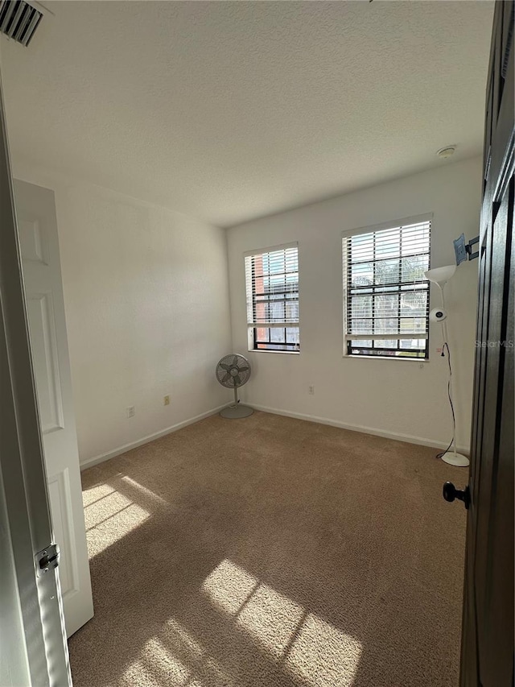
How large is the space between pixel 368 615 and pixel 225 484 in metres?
1.34

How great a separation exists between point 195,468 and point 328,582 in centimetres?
151

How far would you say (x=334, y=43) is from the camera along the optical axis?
1.37 meters

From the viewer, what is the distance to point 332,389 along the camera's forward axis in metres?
3.48

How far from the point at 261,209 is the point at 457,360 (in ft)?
8.87

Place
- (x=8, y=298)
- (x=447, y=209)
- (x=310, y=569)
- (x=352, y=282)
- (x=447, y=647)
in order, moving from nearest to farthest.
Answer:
(x=8, y=298)
(x=447, y=647)
(x=310, y=569)
(x=447, y=209)
(x=352, y=282)

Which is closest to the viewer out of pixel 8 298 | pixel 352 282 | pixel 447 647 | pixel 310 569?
pixel 8 298

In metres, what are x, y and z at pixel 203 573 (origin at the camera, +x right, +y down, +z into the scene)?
(-0.30, 1.26, 1.58)

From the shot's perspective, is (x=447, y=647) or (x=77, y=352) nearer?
(x=447, y=647)

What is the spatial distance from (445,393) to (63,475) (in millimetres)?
3096

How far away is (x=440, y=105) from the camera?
180 cm

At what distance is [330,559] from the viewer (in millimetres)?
1647

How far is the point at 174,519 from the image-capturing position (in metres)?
2.01

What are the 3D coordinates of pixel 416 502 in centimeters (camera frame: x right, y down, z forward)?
(116, 116, 210)

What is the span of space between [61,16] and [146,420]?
3.09 meters

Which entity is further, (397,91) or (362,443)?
(362,443)

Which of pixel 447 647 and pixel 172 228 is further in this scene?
pixel 172 228

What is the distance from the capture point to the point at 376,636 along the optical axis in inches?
49.1

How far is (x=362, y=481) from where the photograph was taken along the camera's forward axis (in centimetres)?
238

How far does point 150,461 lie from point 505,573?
298cm

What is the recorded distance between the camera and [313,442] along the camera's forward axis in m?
3.10

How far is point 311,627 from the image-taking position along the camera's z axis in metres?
1.29

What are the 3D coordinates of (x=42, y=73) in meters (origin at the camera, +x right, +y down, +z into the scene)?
(-1.10, -1.38, 1.47)
